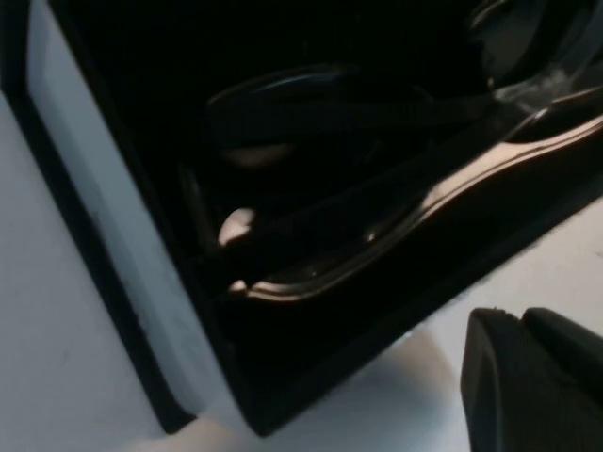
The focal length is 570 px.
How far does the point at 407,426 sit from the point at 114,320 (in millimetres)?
80

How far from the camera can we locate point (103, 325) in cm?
13.4

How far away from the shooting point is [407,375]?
0.15 metres

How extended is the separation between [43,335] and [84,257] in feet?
0.06

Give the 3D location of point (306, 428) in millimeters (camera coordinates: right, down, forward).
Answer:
(2, 48, 141)

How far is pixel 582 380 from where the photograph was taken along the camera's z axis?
85mm

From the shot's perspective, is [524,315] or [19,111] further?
[19,111]

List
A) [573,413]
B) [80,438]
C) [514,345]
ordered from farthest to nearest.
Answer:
1. [80,438]
2. [514,345]
3. [573,413]

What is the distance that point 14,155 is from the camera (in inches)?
5.23

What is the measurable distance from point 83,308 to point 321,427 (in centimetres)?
6.4

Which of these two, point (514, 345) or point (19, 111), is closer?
point (514, 345)

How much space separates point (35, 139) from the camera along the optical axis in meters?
0.13

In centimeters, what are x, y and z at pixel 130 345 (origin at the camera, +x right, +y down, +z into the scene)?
(-3.9, 2.6, 13.3)

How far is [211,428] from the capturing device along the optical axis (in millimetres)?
135

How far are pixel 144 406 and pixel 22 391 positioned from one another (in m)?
0.03

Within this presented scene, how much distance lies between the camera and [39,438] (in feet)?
0.41

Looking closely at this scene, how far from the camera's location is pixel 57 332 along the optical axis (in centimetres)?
12.9
